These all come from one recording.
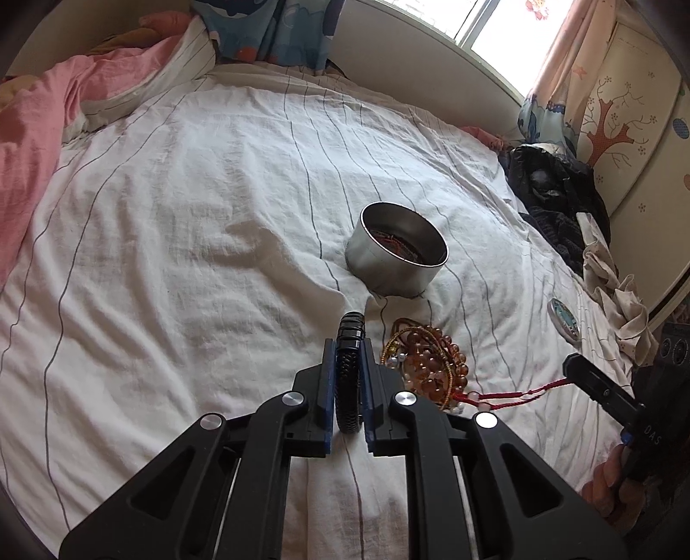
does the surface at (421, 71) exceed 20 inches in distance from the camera Yes
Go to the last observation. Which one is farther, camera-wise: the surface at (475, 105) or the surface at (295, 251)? surface at (475, 105)
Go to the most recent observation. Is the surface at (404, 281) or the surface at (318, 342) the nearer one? surface at (318, 342)
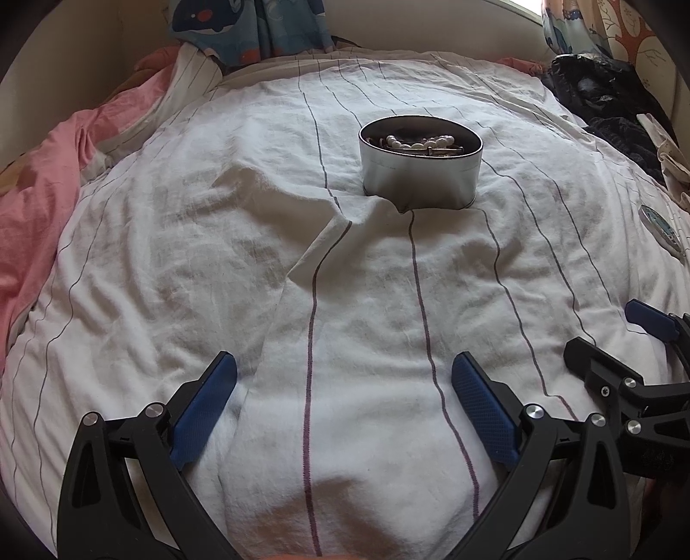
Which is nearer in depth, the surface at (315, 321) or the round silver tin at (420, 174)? surface at (315, 321)
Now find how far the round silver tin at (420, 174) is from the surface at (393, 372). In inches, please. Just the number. 5
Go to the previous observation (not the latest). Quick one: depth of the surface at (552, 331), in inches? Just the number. 13
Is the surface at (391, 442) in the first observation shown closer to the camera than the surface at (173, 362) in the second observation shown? Yes
